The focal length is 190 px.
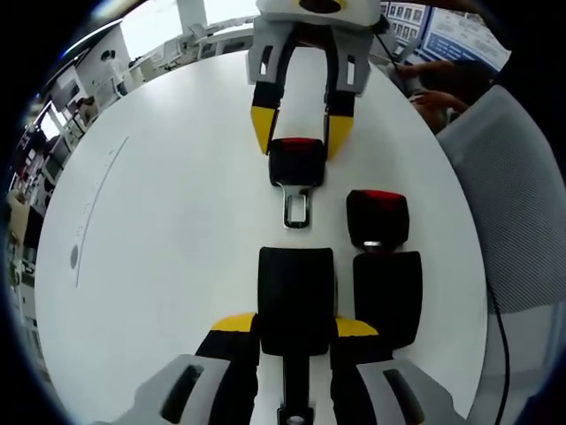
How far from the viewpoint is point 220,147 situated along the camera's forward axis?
0.20 meters

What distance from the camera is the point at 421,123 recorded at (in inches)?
9.10

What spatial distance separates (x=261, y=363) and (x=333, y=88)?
23.0cm

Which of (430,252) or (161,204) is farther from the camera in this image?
(161,204)

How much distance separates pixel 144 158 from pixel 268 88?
216 mm

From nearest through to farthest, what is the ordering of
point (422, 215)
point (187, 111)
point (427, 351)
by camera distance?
point (427, 351), point (422, 215), point (187, 111)

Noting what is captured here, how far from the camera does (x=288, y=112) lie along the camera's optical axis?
8.82 inches

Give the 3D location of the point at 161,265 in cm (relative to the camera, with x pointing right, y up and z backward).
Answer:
(-12.7, -3.7, -14.8)

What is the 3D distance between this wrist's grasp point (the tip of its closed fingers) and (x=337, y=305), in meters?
0.04

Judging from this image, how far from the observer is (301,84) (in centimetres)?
26.0

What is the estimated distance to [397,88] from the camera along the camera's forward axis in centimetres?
28.0

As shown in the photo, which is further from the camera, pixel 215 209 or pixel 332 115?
pixel 215 209

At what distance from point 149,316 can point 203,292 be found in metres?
0.07

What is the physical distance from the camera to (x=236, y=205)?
0.557 ft

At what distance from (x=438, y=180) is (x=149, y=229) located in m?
0.35

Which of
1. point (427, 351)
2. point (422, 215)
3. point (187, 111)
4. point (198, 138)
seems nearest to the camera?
point (427, 351)

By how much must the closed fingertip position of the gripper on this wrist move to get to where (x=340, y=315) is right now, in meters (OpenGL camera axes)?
(0.035, -0.011, -0.018)

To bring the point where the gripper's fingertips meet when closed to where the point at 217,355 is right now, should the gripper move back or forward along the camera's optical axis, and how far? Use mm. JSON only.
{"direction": "back", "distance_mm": 55}

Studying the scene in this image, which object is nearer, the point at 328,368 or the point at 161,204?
the point at 328,368

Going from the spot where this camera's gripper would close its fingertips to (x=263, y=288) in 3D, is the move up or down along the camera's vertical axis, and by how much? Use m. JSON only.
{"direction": "up", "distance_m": 0.020}

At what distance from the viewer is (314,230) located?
0.526ft

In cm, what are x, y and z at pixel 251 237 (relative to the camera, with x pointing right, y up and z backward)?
(-3.5, -0.9, -15.8)

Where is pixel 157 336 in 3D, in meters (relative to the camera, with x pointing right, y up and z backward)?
(-0.128, -0.104, -0.121)

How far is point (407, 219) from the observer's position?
133 mm

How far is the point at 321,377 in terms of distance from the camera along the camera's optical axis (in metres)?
0.11

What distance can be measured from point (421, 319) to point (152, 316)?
0.832 ft

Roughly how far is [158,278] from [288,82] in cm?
35.1
